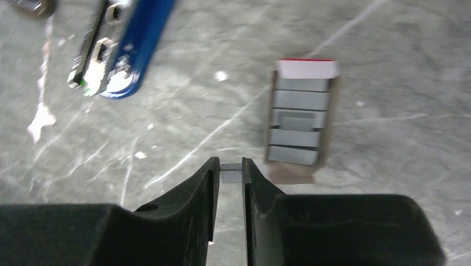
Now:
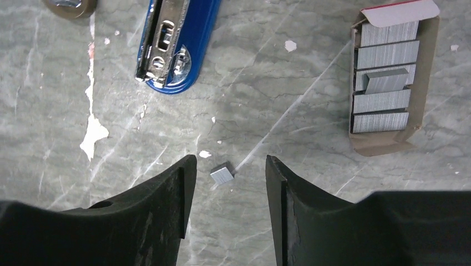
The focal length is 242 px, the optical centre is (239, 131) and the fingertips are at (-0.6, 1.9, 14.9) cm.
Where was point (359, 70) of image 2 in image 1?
[276, 108]
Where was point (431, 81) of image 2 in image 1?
[339, 128]
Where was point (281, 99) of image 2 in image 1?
[210, 120]
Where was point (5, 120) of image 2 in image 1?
out of view
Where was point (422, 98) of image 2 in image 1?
[327, 142]
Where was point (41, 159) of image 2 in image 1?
out of view
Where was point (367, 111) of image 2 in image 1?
[282, 144]
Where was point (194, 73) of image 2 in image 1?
[135, 84]
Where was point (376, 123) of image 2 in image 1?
[288, 155]
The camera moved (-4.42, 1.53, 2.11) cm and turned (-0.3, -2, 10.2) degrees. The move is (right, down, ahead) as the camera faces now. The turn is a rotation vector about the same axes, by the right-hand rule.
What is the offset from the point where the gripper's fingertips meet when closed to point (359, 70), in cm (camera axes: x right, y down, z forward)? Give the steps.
Same point in image 1: (276, 108)
Lens distortion: small
Without the rotation = (276, 108) rotated by (0.3, 2, -10.2) degrees = (280, 100)
Parallax in x = 280 - 359 = -79 px
Pixels from centre = 280 - 239 = 41 px
Depth = (focal length × move right - pixels from centre × move ahead) / parallax = (242 × (-4.42) - 41 × 2.11) / (-79) = (-1069.64 - 86.51) / (-79) = -1156.15 / (-79) = 14.6 cm
Right of the camera = (x - centre x) × depth / focal length = (359 - 239) × 14.6 / 242 = 7.2 cm
Down from the camera = (y - centre y) × depth / focal length = (70 - 131) × 14.6 / 242 = -3.7 cm
Offset = (right, down, depth) - fingertips = (7.2, -3.7, 14.6) - (-0.6, 1.9, 14.9) = (7.8, -5.6, -0.3) cm
If I closed now, would that point be between the fingertips? no
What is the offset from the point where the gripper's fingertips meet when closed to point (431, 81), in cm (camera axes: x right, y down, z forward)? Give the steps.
Same point in image 1: (339, 128)
Lens distortion: small
Without the rotation = (339, 128) rotated by (0.3, 2, -10.2) degrees = (347, 108)
Parallax in x = 347 - 431 = -84 px
Pixels from centre = 347 - 239 = 108 px
Depth = (focal length × move right - pixels from centre × move ahead) / parallax = (242 × (-4.42) - 108 × 2.11) / (-84) = (-1069.64 - 227.88) / (-84) = -1297.52 / (-84) = 15.4 cm
Right of the camera ≈ 12.4 cm
Down from the camera ≈ -3.3 cm
Offset = (right, down, depth) - fingertips = (12.4, -3.3, 15.4) - (-0.6, 1.9, 14.9) = (13.0, -5.2, 0.5) cm
If I closed now, would that point be between the fingertips? no
